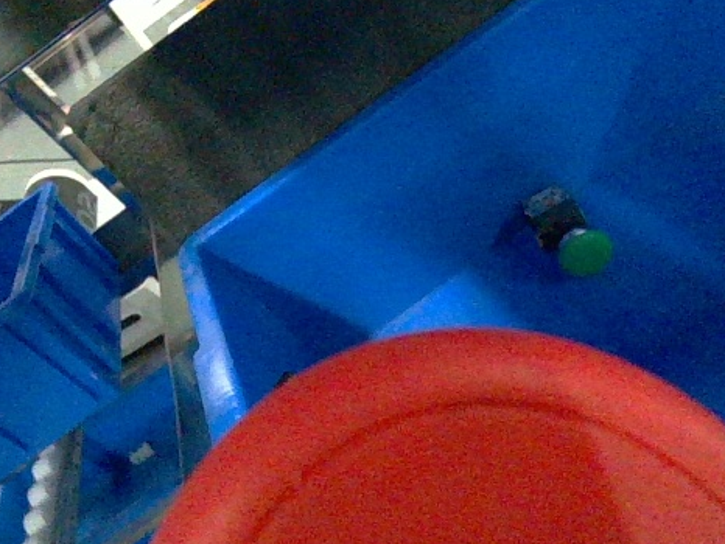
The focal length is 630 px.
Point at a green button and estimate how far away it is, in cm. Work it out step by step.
Pixel: (584, 251)
Edges: (557, 252), (612, 252)
Size in the image = 612 - 557 = 55 px
Real size ~ 3.9 cm
Depth = focal length * real size / size in the image = 630 * 3.9 / 55 = 44.7 cm
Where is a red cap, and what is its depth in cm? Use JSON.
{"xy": [495, 490], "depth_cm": 7.9}
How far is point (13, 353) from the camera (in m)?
0.62
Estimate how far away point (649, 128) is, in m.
0.50
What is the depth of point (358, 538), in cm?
9.9
